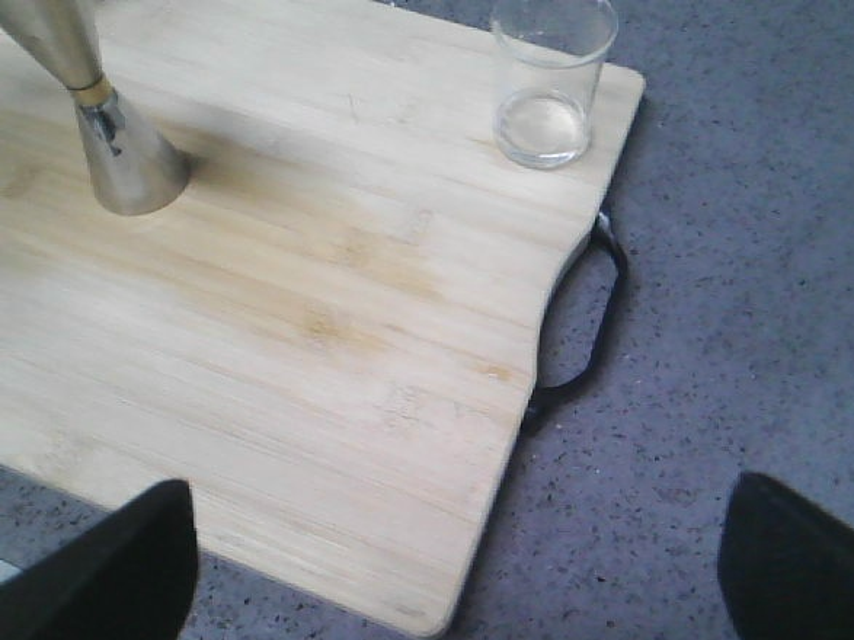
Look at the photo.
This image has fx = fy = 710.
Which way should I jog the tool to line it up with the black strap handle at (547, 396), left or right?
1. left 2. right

2

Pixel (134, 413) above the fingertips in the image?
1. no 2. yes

2

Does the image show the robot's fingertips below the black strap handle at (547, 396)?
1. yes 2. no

1

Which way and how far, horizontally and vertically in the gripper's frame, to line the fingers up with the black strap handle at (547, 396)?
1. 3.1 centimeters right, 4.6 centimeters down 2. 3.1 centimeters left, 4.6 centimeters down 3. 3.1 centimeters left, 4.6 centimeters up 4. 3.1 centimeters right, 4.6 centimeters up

1

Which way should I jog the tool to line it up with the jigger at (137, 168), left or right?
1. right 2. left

2

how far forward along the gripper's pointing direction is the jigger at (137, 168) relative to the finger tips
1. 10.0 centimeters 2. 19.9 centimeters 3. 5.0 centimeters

2

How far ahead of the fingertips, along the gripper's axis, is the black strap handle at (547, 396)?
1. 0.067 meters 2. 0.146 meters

2

